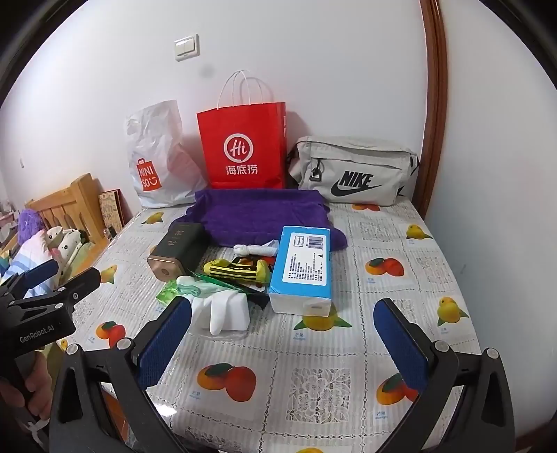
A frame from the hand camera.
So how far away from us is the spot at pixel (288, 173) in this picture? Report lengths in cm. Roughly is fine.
65 cm.

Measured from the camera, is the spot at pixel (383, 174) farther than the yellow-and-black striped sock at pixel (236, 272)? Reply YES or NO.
YES.

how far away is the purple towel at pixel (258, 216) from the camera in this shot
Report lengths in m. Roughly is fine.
0.55 m.

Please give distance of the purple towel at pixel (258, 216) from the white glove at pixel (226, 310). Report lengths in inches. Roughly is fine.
12 in.

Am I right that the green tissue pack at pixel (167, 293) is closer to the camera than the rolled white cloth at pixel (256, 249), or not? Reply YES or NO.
YES.

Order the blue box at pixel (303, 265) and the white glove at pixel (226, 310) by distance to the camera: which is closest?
The white glove.

